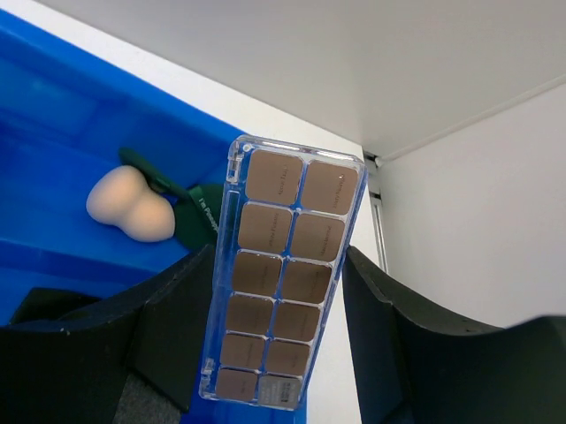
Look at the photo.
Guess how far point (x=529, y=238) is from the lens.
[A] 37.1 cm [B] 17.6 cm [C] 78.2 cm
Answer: [A]
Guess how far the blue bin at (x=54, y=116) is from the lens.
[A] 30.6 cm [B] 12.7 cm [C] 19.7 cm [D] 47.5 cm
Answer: [C]
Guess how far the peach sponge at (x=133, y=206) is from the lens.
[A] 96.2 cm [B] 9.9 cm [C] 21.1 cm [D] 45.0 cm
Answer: [C]
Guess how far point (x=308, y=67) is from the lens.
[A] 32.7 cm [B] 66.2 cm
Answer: [A]
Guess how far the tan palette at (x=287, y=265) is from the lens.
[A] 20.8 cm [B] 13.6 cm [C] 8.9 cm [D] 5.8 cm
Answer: [B]
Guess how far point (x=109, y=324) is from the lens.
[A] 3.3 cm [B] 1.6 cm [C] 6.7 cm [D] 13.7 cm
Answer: [C]
